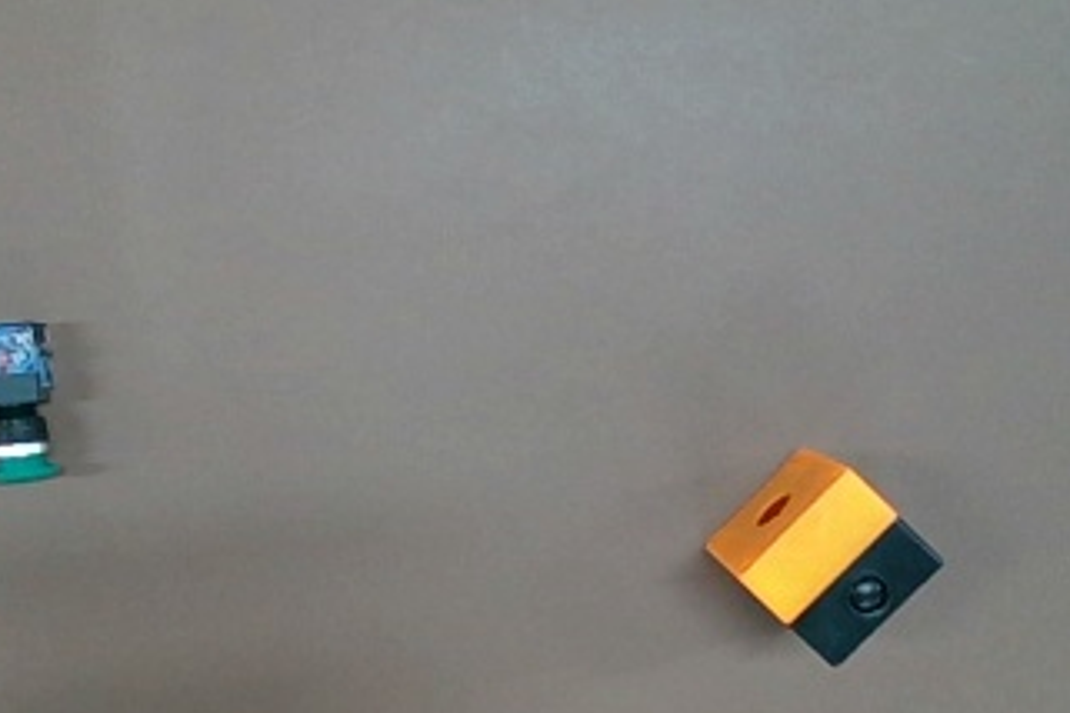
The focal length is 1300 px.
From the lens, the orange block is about 59 cm away.
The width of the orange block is 7 cm.
